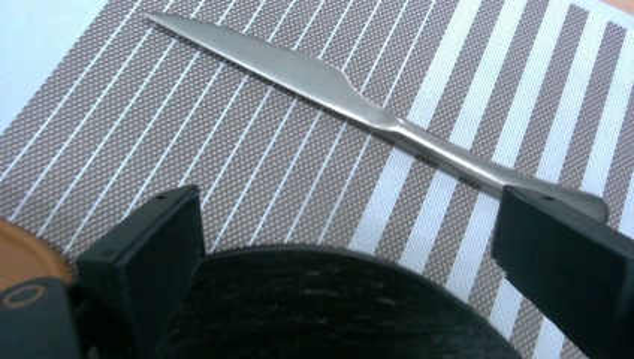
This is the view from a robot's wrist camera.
Work out how far the striped mat @ (247, 142) is from the surface at (184, 109). Measure in mm. Digits only.
32
What distance is there between the surface at (449, 148) and the surface at (352, 26), in mm? Digits only.
78
Can you tell how far the surface at (449, 148) is from the camera, in mm? Digits only.
151
Checking: how far is the striped mat @ (247, 142) from my camera right now, in mm? Digits only.
146
Find the distance between the surface at (235, 30) and the camera. Measure in mm. Digits only.
154
ok so the surface at (323, 326) and the surface at (414, 225), which one is further away from the camera in this shot
surface at (414, 225)
From this vantage point, how far off is the surface at (408, 223), in mm? Digits only.
144
